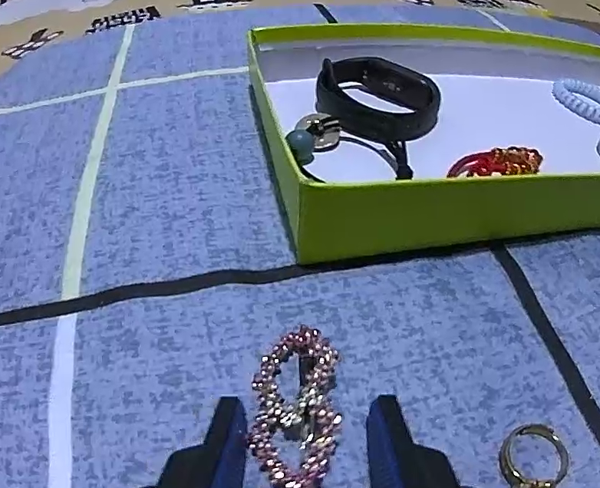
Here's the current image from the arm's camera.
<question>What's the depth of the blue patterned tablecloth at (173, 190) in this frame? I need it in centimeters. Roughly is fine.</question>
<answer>19cm</answer>
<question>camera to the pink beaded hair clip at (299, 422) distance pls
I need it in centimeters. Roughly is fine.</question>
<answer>12cm</answer>
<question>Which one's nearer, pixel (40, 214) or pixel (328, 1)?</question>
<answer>Pixel (40, 214)</answer>
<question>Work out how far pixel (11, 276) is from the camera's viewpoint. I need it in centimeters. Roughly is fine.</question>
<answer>16cm</answer>
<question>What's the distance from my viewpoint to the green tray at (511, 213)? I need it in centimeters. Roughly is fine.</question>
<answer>16cm</answer>
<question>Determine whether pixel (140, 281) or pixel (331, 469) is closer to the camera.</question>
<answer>Pixel (331, 469)</answer>
